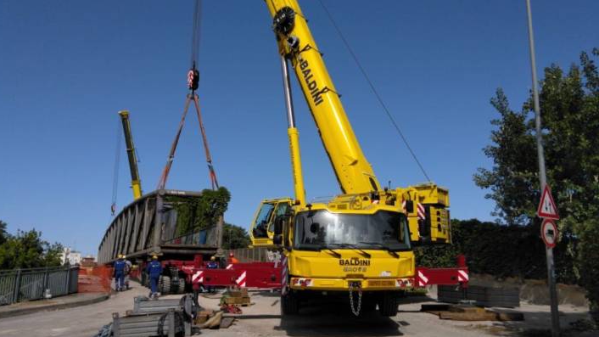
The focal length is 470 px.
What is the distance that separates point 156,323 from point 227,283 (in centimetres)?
280

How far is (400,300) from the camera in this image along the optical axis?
15750 mm

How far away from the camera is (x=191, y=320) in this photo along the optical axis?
926 centimetres

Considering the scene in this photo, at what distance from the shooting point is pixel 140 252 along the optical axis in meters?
20.4

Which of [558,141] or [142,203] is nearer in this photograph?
[558,141]

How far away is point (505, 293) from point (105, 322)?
10894 mm

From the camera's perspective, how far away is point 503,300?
1338cm

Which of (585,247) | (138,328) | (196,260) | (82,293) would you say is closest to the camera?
(138,328)

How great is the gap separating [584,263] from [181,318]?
8234mm

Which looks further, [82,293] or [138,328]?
[82,293]

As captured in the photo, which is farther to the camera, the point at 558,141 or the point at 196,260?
the point at 558,141

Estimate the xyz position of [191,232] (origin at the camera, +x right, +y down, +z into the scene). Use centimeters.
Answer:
(-441, 260, 1915)

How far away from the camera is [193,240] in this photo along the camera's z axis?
1917cm

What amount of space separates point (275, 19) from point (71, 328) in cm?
1060

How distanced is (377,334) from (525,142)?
10868 mm

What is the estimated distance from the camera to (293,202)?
48.7 ft

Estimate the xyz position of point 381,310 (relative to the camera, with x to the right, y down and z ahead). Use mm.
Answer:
(1712, 2963, 9804)

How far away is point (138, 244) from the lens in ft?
69.1

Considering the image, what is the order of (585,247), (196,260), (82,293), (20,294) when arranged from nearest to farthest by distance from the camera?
1. (585,247)
2. (196,260)
3. (20,294)
4. (82,293)

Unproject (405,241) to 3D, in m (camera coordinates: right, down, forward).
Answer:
(2.10, 1.44, 9.23)

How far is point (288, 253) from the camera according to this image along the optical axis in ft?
30.8

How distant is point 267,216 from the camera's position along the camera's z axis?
15604mm

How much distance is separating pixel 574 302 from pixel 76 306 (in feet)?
54.7
